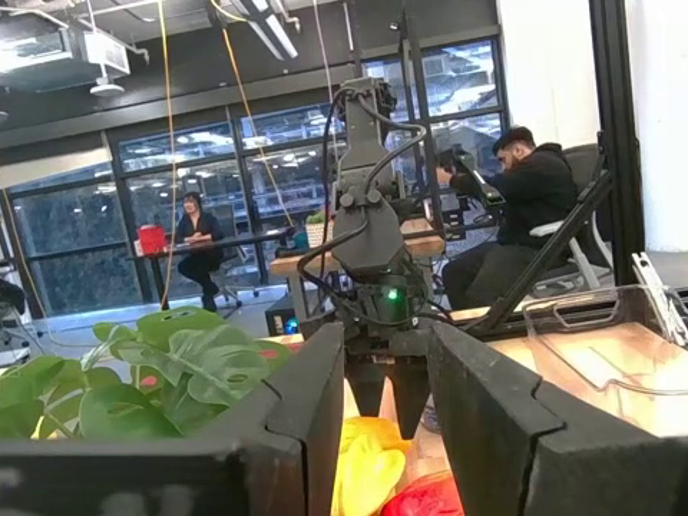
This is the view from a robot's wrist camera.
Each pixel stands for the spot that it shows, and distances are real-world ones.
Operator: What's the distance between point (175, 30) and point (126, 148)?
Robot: 119.5 cm
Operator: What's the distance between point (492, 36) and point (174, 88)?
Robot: 291.1 cm
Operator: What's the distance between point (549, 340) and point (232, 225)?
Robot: 403.2 cm
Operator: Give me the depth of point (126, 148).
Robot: 452.6 cm
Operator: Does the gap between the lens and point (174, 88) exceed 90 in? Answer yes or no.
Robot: yes
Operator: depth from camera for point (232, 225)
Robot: 446.5 cm
